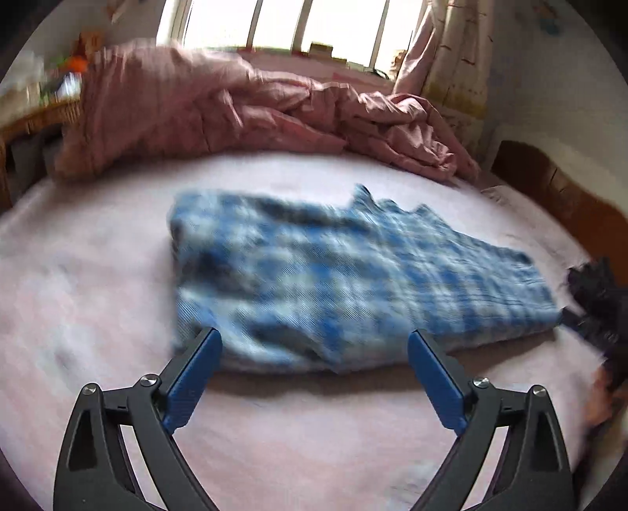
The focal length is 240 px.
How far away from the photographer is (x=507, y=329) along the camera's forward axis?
183mm

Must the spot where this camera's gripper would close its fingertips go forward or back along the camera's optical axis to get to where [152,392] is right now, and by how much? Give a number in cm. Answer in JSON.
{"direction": "back", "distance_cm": 7.1}

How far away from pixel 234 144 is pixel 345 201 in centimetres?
30.2

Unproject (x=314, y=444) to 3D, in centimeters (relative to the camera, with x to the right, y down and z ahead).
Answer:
(0.2, 10.8, 11.3)

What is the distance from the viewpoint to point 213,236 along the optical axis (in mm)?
183

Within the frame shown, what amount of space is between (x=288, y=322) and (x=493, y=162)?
1.80 m

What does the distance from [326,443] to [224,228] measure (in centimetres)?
18.0

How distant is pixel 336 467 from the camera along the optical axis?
4.05 inches

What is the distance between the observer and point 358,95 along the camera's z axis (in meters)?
0.63

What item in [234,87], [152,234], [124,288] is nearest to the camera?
[124,288]

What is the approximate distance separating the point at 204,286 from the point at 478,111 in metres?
1.49

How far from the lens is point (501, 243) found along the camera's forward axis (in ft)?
1.49

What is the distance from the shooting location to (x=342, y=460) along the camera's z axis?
10.7 centimetres

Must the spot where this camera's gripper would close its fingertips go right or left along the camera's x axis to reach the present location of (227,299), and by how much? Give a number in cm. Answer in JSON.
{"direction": "left", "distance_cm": 6.0}

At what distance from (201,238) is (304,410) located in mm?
147

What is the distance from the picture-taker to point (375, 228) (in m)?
0.24

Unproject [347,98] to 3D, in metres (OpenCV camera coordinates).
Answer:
(0.103, -0.482, 0.589)

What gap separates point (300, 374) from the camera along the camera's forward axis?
15.0cm

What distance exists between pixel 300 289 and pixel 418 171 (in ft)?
2.29

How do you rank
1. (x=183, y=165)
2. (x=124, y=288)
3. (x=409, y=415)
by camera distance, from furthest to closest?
(x=183, y=165) > (x=124, y=288) > (x=409, y=415)

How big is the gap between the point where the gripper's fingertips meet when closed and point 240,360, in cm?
5.0

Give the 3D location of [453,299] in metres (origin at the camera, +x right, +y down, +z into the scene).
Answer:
(0.124, 0.033, 0.183)

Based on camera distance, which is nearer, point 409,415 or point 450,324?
point 409,415

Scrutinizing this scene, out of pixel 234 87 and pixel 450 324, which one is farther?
pixel 234 87

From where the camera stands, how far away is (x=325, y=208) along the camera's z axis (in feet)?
0.80

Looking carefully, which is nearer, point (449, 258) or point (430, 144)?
point (449, 258)

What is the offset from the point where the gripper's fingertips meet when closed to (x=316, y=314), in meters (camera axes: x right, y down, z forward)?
(0.003, 0.000, 0.029)
